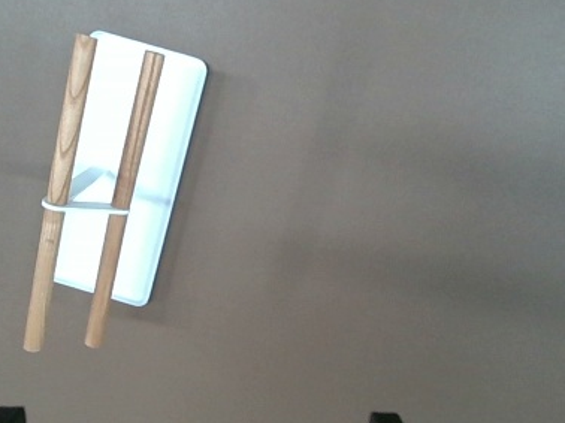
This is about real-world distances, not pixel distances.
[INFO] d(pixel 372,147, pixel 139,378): 12.8 inches
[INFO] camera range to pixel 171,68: 19.3 inches
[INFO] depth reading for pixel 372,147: 20.3 inches
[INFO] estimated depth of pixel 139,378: 22.7 inches
